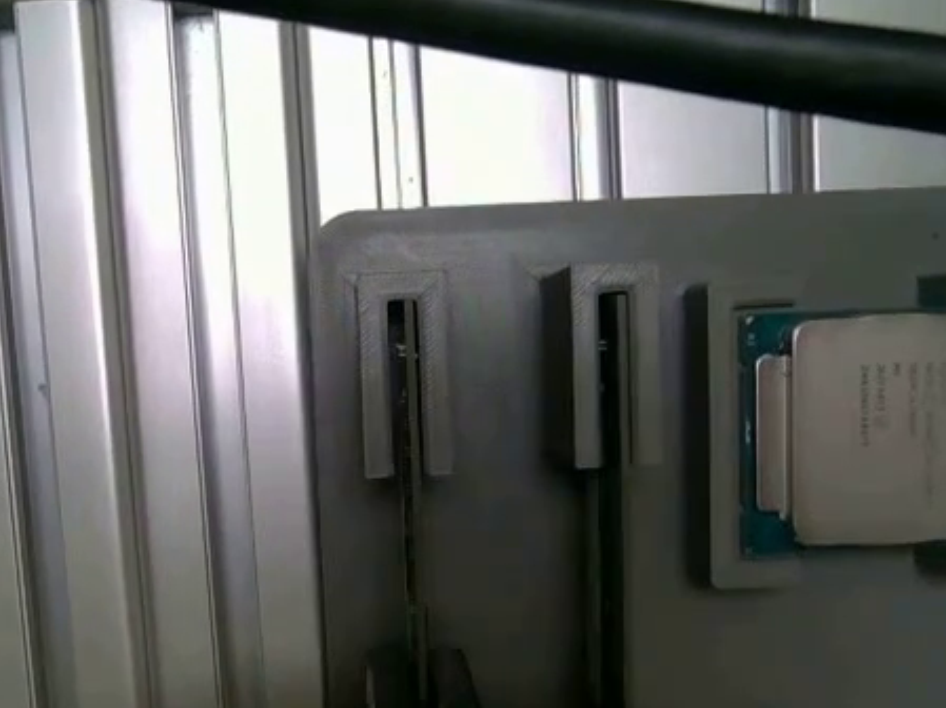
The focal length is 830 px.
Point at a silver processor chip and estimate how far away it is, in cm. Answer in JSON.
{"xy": [877, 430], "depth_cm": 15.0}
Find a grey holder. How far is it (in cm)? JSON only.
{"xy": [500, 578], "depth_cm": 16.7}
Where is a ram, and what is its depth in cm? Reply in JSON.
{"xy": [407, 496], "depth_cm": 15.4}
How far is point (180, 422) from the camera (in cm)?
17.1
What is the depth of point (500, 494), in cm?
16.5
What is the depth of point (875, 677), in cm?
16.8
